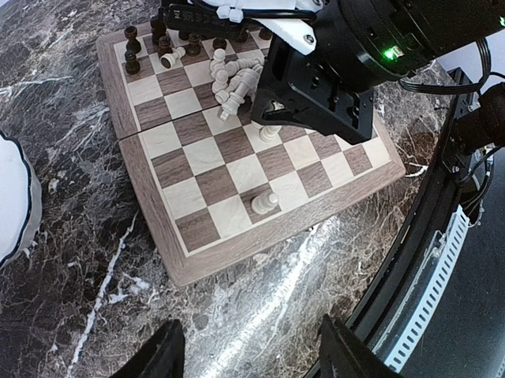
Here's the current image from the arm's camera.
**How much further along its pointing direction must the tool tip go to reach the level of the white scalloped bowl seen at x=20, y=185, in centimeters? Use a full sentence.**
Along the tool axis, the white scalloped bowl seen at x=20, y=185 sits beyond the tool tip by 10.5 centimeters.

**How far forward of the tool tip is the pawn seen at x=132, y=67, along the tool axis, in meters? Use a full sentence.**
For the fingertips to be even with the pawn seen at x=132, y=67, the arm must advance 0.203 meters.

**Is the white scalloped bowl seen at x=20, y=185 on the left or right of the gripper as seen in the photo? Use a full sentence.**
Horizontally, the white scalloped bowl seen at x=20, y=185 is offset from the gripper to the left.

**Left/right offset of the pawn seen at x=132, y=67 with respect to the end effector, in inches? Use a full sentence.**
I need to move sideways to line up with the pawn seen at x=132, y=67, and the move is 4.6 inches to the left.

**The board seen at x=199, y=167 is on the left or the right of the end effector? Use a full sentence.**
For alignment with the board seen at x=199, y=167, the direction of travel is left.

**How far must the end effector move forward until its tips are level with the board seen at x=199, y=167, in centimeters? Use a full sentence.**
Measured along the approach axis, the fingertips are short of the board seen at x=199, y=167 by 16.4 centimeters.

